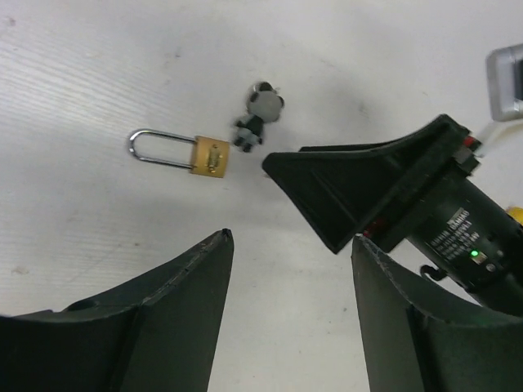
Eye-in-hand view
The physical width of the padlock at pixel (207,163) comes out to 25 mm.
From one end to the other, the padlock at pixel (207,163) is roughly 73 mm.
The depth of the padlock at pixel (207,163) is 278 mm.
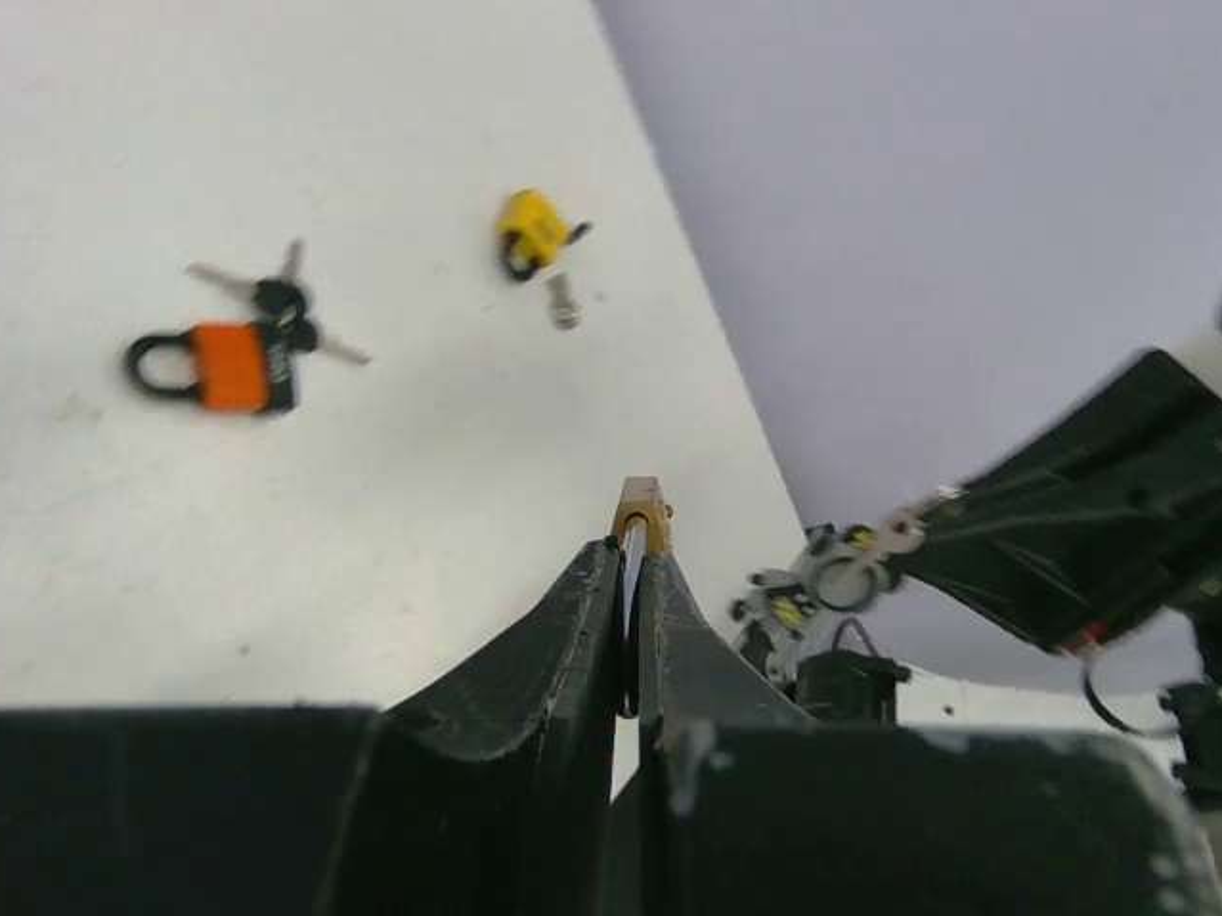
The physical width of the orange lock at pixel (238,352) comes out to 42 mm.
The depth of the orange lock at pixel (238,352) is 397 mm.
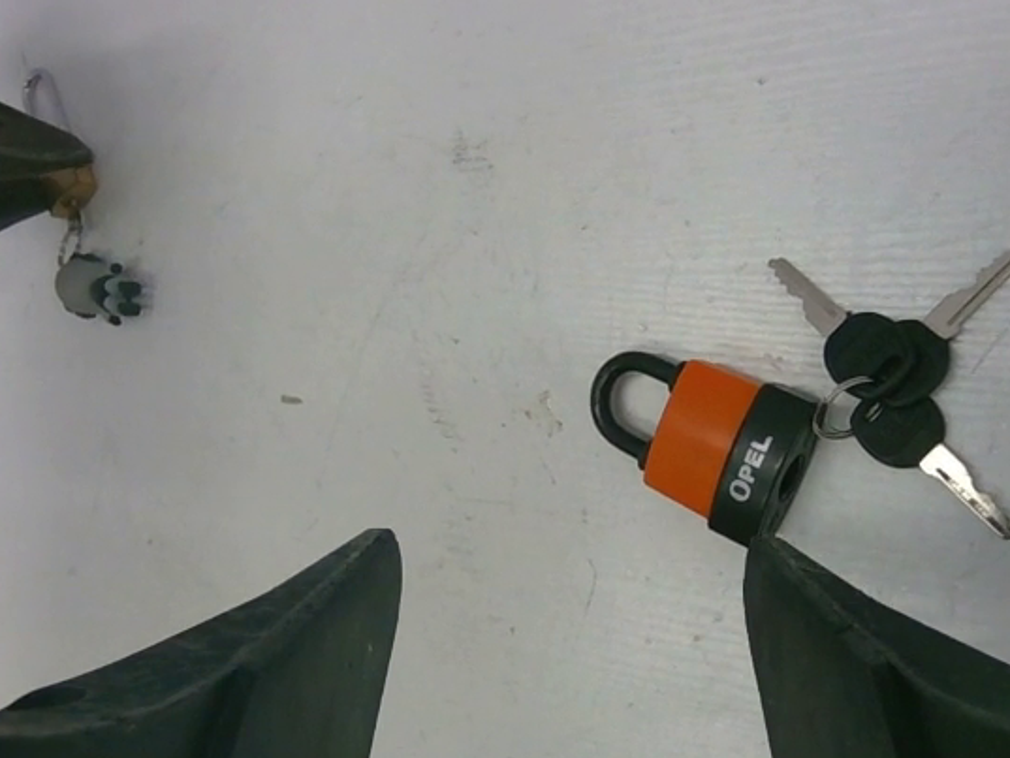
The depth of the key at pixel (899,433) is 225 mm.
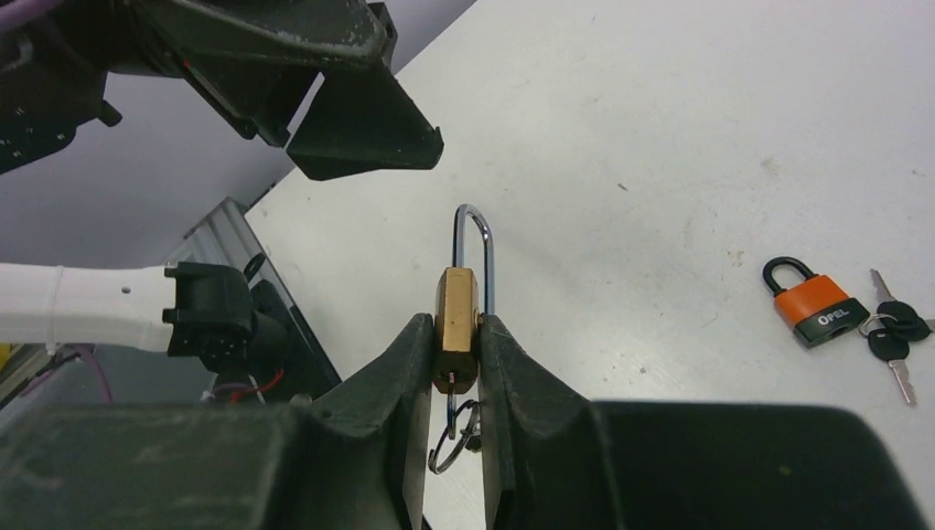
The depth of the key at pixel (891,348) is 337 mm.
